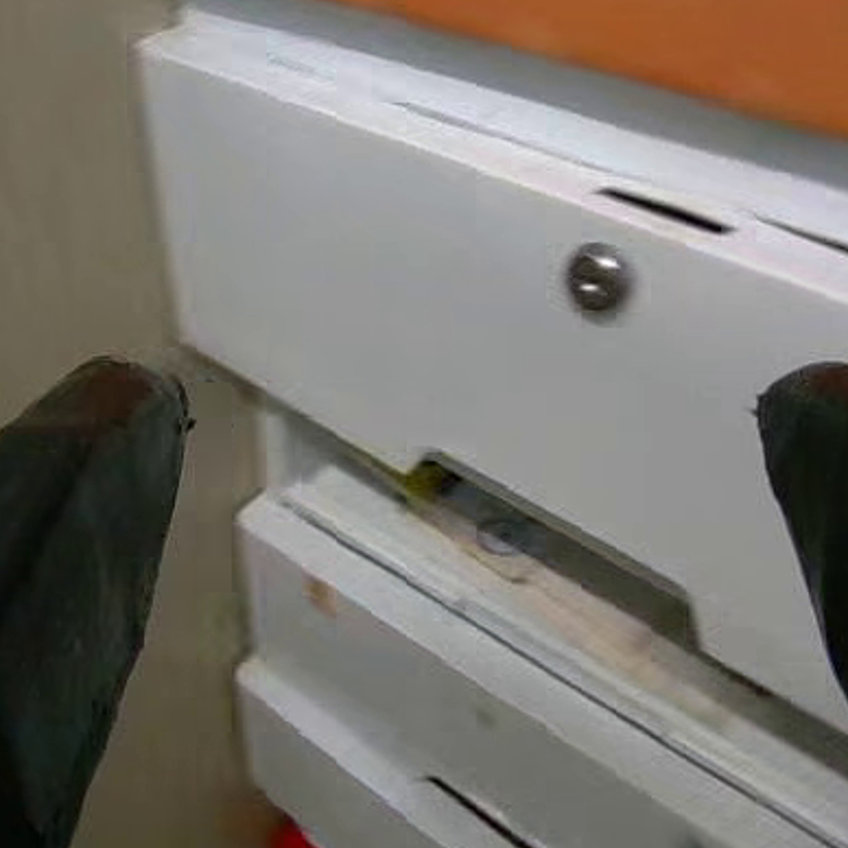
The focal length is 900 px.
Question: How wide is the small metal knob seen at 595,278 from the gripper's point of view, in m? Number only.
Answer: 0.018

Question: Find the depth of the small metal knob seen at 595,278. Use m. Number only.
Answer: 0.245

